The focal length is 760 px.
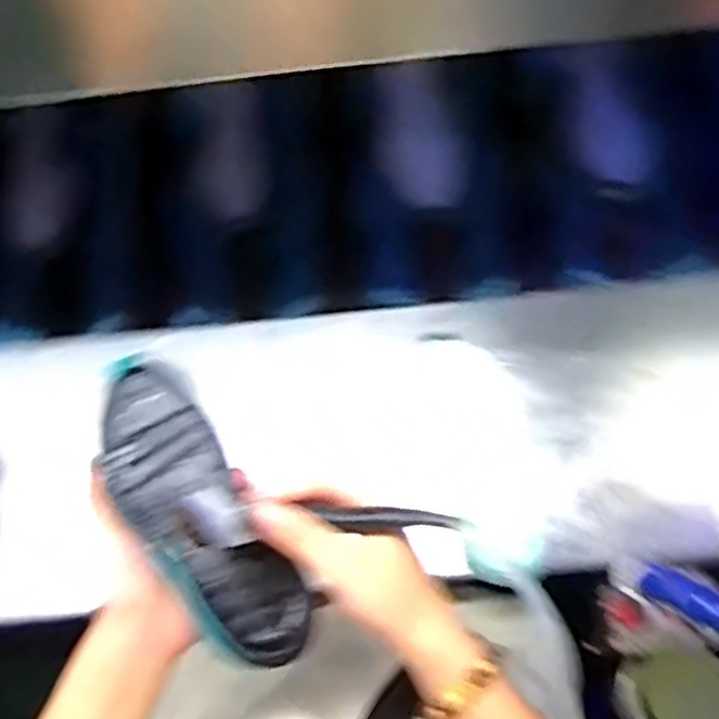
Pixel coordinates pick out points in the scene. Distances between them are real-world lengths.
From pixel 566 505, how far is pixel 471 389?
0.123 m

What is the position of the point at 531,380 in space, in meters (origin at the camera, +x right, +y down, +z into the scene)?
(0.151, 0.018, 0.665)

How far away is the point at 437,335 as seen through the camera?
66.1 cm

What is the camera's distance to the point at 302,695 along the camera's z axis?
20.53 inches

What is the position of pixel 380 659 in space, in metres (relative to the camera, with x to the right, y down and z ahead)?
(0.014, 0.210, 0.529)

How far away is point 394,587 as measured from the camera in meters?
0.397

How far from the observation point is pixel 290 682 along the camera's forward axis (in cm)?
53.4

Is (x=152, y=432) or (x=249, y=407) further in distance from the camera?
(x=249, y=407)

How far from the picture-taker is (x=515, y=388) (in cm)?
65.8

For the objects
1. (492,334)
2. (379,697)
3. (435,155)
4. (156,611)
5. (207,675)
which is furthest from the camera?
(435,155)

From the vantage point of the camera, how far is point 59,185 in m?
0.791

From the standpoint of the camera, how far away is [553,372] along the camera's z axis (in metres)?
0.675

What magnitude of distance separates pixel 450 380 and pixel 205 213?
32.6 cm

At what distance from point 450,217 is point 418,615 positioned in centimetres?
46.2

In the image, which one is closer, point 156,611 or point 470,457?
point 156,611

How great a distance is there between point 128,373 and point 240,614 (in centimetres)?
16.2

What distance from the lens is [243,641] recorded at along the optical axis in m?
0.441

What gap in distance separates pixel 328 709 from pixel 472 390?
280mm

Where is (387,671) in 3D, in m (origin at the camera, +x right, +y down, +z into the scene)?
(0.019, 0.214, 0.520)

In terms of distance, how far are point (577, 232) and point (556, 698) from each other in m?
0.442

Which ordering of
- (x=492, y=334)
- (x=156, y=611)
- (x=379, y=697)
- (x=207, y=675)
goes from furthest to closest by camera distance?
(x=492, y=334) → (x=207, y=675) → (x=379, y=697) → (x=156, y=611)

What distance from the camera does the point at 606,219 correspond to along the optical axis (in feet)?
2.525

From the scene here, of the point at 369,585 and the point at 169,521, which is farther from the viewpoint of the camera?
the point at 169,521
